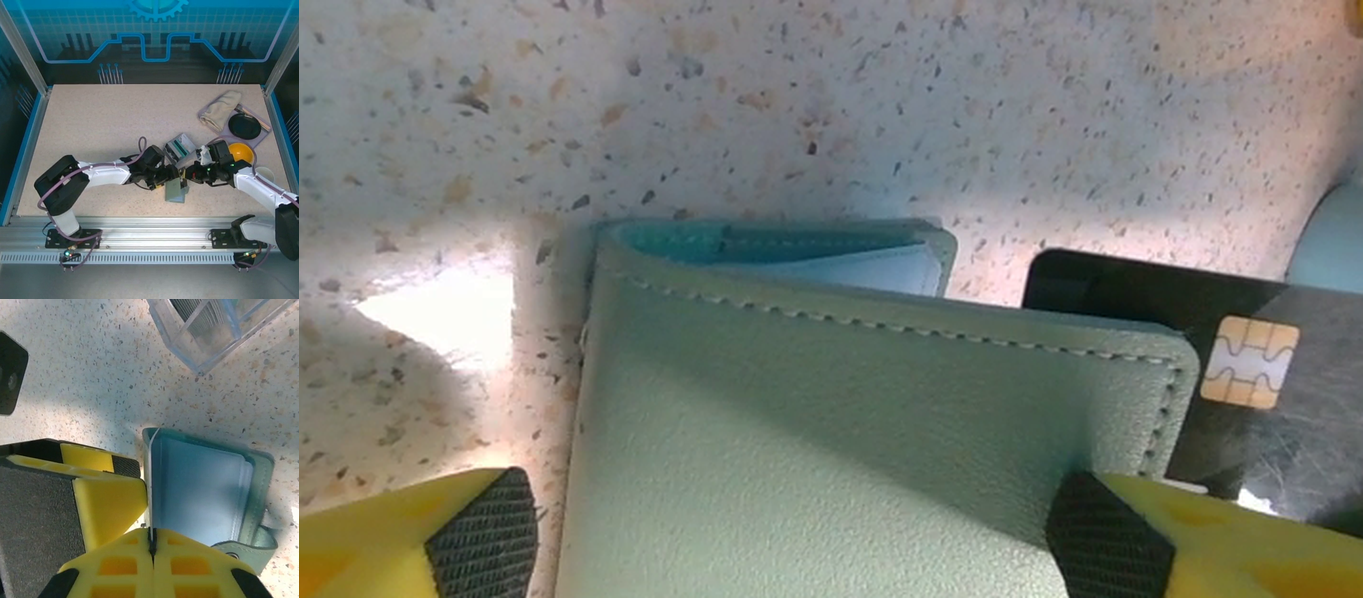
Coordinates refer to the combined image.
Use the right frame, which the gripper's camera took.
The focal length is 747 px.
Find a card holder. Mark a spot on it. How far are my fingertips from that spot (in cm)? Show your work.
Where the fingertips would meet: pixel (798, 508), depth ~ 9.3 cm
Card holder: pixel (826, 486), depth ~ 9.4 cm
Forward = object depth - fingertip depth = 9.4 - 9.3 = 0.1 cm
Right of the fingertips ~ 0.4 cm
Down from the fingertips ~ -0.3 cm
Total distance = sqrt(forward**2 + right**2 + down**2) = sqrt(0.1**2 + 0.4**2 + (-0.3)**2) = 0.5 cm
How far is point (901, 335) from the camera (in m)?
0.088
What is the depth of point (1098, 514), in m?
0.083
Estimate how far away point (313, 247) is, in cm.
8.0
